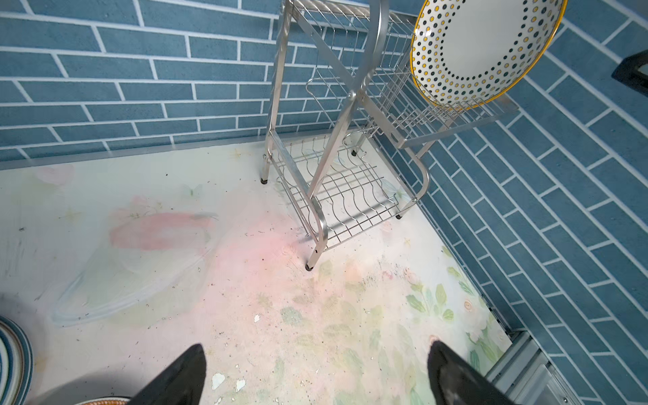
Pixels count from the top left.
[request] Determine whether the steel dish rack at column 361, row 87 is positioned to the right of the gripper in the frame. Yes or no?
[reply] Yes
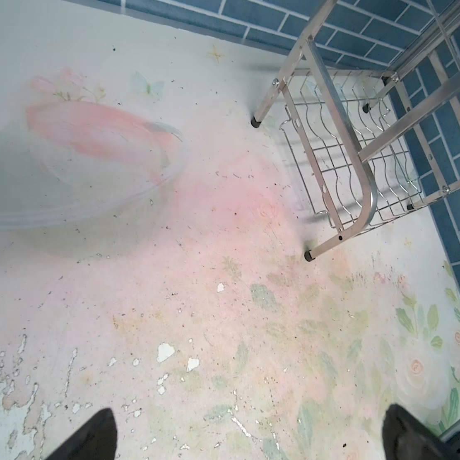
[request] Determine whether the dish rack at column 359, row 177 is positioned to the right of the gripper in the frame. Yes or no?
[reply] Yes
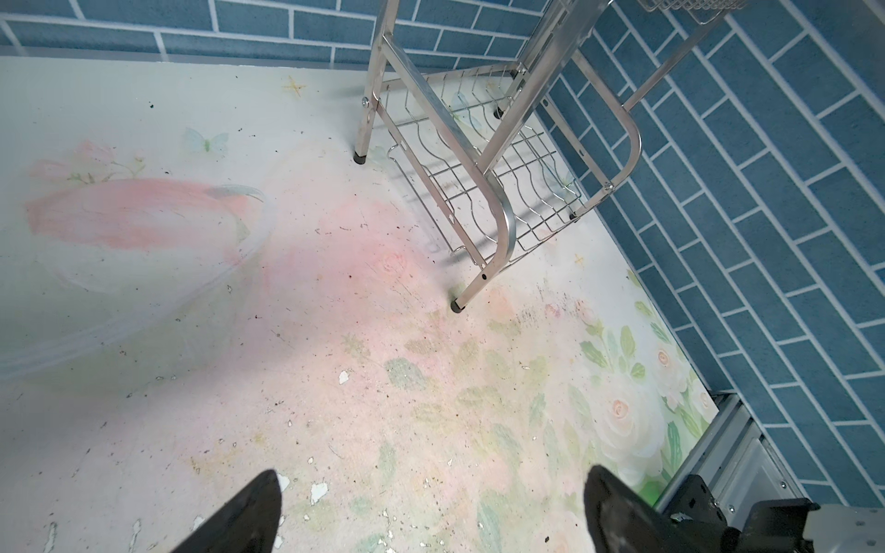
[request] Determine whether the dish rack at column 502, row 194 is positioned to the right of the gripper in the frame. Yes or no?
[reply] Yes
